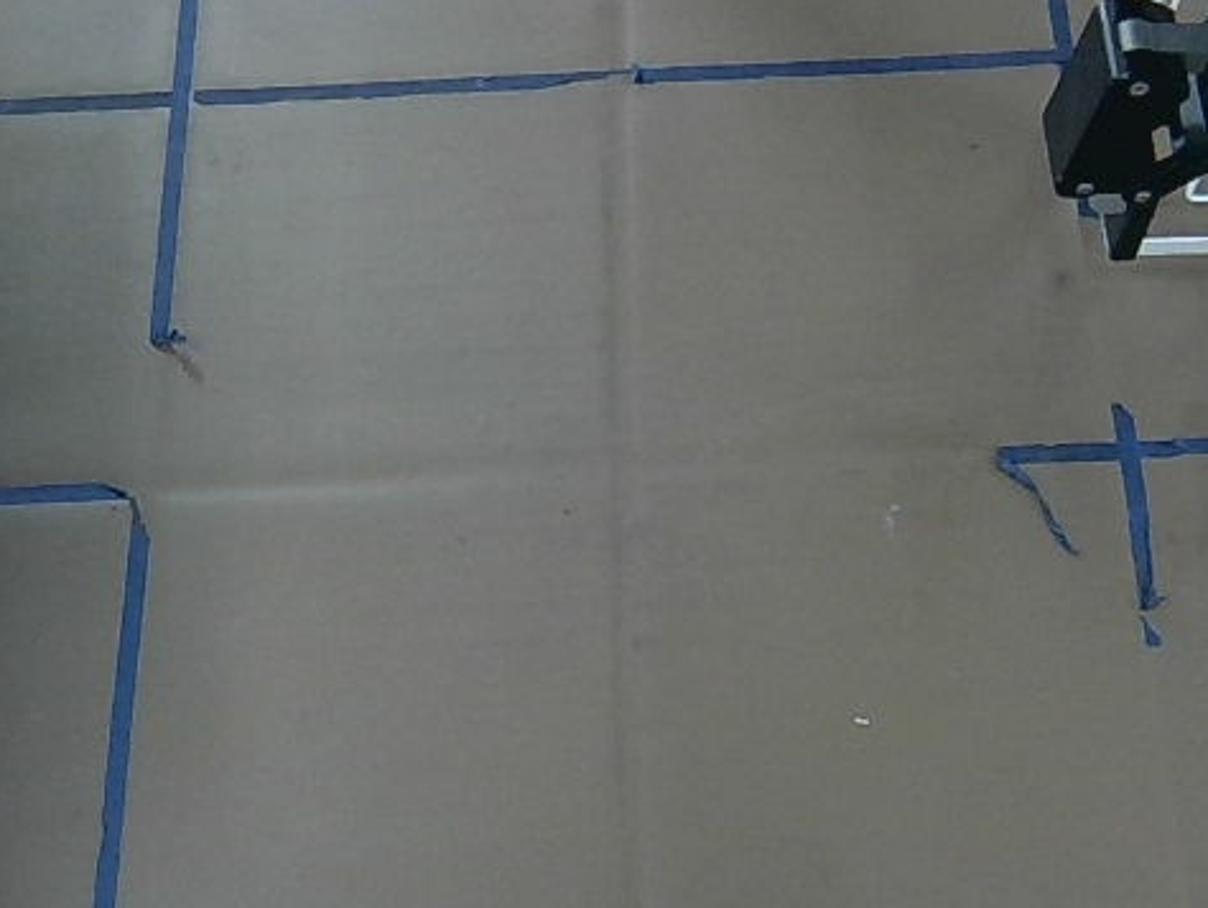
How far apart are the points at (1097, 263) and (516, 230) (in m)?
0.302
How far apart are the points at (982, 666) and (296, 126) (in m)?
0.472
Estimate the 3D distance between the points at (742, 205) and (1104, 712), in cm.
32.2
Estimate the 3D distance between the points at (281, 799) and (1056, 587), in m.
0.378
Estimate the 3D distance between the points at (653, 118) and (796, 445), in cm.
21.1
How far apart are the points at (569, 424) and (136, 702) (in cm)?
25.1
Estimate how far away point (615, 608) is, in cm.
85.6
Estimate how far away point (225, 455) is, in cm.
90.2
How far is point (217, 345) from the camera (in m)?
0.930
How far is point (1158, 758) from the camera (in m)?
0.810
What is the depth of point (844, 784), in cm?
81.3
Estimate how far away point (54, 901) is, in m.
0.810
